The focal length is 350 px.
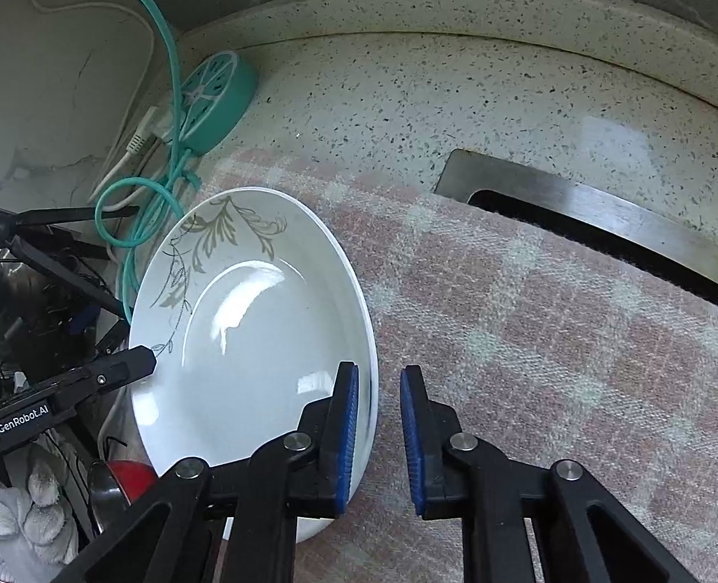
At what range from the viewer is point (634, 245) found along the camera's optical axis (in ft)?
0.413

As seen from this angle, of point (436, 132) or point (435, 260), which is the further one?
point (436, 132)

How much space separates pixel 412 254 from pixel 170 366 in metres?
0.167

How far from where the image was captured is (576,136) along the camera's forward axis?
14.8 centimetres

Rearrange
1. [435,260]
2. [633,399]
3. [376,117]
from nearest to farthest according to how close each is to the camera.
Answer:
[633,399], [435,260], [376,117]

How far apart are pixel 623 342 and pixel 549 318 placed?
3.3cm

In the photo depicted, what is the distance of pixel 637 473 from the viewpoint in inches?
3.49

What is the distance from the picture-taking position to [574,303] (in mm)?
115

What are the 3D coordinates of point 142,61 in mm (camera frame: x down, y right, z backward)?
(-284, -276, -303)

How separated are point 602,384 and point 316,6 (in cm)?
31.2

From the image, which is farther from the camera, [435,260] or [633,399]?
[435,260]

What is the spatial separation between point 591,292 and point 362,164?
15.2 centimetres

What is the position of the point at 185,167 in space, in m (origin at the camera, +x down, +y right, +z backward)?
(-0.122, -0.173, -0.301)

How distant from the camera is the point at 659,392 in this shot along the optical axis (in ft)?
0.301

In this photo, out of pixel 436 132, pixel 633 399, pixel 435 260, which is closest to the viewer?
pixel 633 399

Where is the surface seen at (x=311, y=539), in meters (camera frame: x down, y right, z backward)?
(0.128, -0.026, -0.147)

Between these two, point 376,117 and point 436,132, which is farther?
point 376,117

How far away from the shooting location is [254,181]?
202mm

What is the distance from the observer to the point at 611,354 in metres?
0.105

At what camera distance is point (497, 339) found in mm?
127

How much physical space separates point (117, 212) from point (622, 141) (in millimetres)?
450

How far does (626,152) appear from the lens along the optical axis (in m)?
0.133

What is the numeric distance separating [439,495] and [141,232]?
1.109 ft
